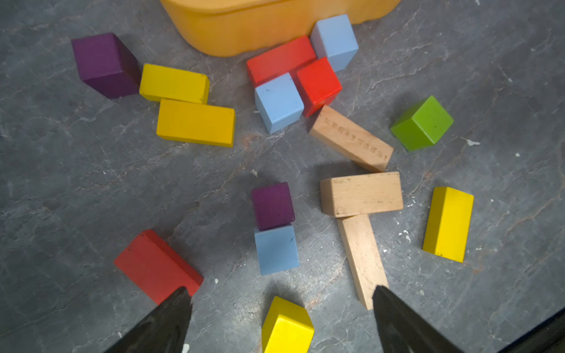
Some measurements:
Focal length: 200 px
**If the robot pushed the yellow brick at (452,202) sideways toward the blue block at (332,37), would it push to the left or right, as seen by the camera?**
left

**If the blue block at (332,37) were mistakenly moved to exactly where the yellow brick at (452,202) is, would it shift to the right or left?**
right

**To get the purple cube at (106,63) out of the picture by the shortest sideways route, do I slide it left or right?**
left

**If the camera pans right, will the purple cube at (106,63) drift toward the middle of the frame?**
no

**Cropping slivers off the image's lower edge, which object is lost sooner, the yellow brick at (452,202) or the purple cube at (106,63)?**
the yellow brick

